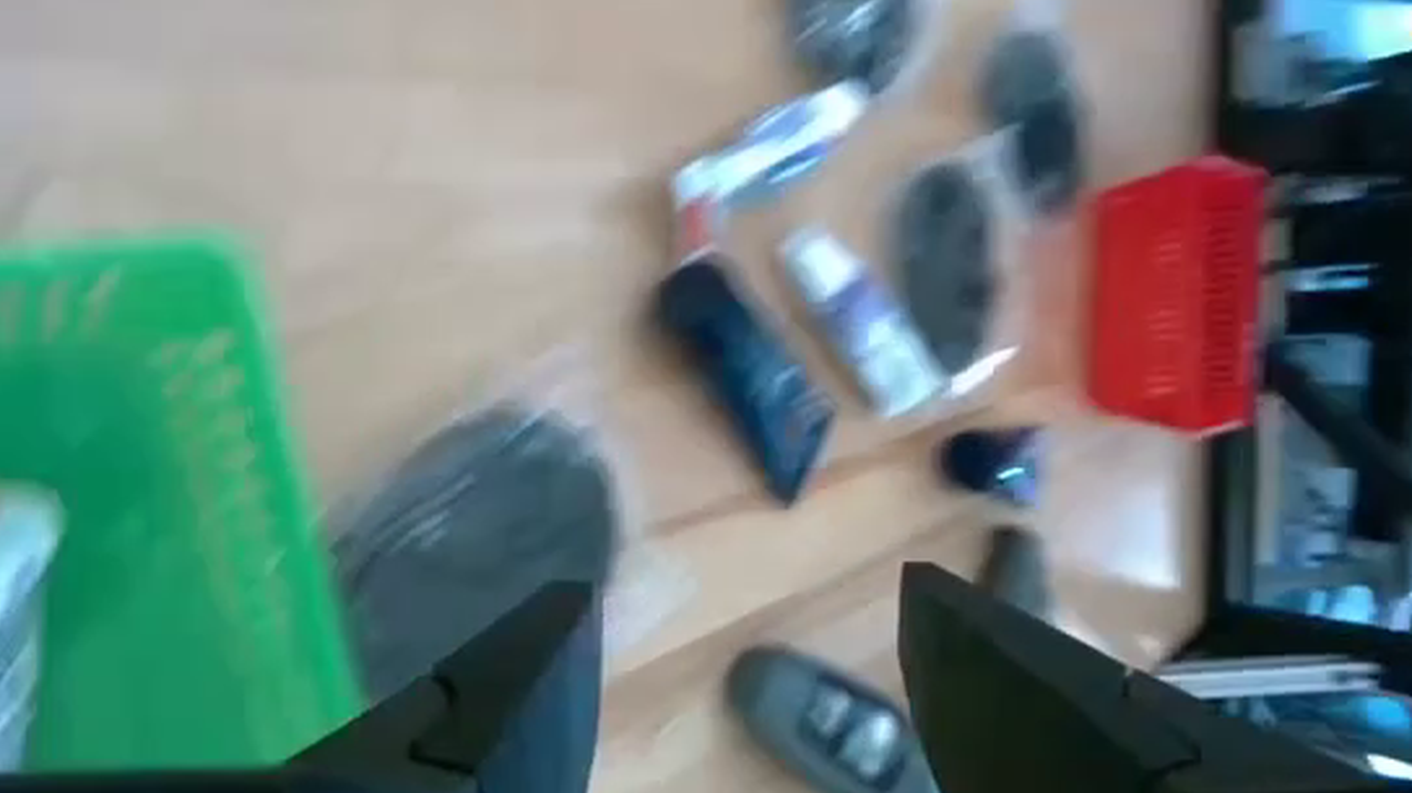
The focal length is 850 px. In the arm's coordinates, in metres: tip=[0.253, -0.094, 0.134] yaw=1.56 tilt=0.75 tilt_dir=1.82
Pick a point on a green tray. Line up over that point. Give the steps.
Green tray: at (63, 370)
Going straight down, the gripper lands at: (330, 448)
Gap right in the image: about -0.054 m
Gap up in the image: about 0.023 m
Image right, in the arm's axes = (cos(yaw), sin(yaw)) = (cos(1.56), sin(1.56)) = (0.011, 1.000)
Image up, in the arm's axes = (-sin(yaw), cos(yaw)) = (-1.000, 0.011)
Move = gap right * image right + gap up * image up = -0.054 * (0.011, 1.000) + 0.023 * (-1.000, 0.011) = (-0.024, -0.054) m
Target = tip + move = (0.253, -0.094) + (-0.024, -0.054) = (0.229, -0.148) m
Distance to move = sqrt((-0.024)^2 + (-0.054)^2) = 0.059 m
Already lined up (within 0.02 m)? 0.059 >= 0.02, so no
